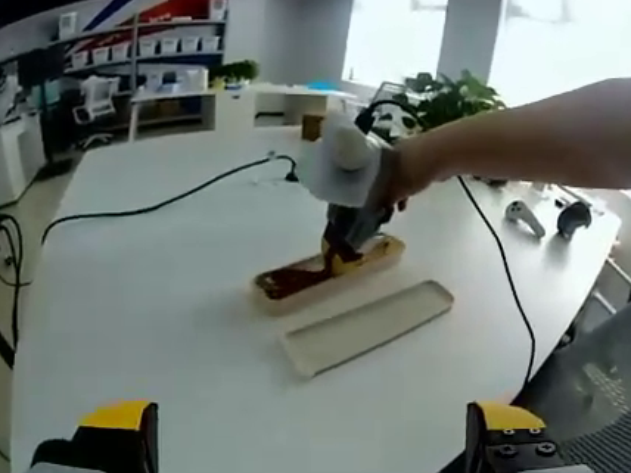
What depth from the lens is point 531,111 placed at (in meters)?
0.21

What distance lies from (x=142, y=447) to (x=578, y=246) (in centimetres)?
98.3

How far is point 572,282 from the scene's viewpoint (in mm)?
480

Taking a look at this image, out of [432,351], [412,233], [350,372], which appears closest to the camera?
[350,372]

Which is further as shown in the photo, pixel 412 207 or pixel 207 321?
pixel 412 207

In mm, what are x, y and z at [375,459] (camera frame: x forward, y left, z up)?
(208, -49, -184)

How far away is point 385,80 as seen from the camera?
11.744 feet

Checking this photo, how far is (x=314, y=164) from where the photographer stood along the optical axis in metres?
0.28

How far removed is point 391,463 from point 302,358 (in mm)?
136

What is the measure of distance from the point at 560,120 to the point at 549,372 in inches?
12.62

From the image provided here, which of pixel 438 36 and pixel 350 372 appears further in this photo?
pixel 438 36

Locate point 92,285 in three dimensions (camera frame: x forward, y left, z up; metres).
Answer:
(0.341, 0.304, -0.059)

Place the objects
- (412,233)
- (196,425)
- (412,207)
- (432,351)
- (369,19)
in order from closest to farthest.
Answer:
1. (196,425)
2. (432,351)
3. (412,233)
4. (412,207)
5. (369,19)

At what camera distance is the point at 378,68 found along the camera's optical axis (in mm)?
3642

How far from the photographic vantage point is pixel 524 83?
2010mm

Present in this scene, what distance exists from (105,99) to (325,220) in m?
5.34

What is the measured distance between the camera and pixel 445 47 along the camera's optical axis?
2.61 metres

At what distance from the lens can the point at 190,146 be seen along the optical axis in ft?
3.01

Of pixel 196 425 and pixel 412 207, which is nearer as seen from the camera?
pixel 196 425

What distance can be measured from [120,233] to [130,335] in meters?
0.24

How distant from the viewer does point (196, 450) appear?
197mm

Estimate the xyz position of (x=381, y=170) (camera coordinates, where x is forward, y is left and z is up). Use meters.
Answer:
(0.273, -0.058, 0.060)

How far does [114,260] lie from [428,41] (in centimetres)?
369.6
